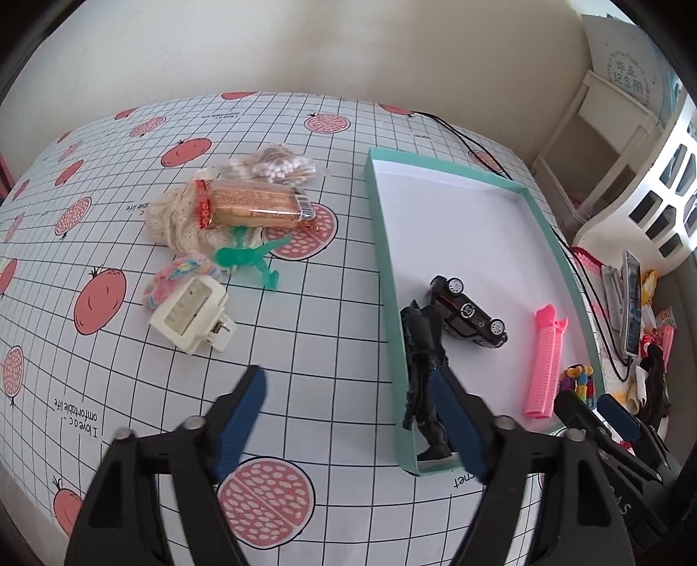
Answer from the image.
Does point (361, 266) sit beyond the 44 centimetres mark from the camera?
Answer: no
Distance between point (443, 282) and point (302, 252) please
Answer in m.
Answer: 0.113 metres
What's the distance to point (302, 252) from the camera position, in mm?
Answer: 215 millimetres
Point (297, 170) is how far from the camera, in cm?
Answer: 23.0 centimetres
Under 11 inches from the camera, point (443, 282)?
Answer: yes
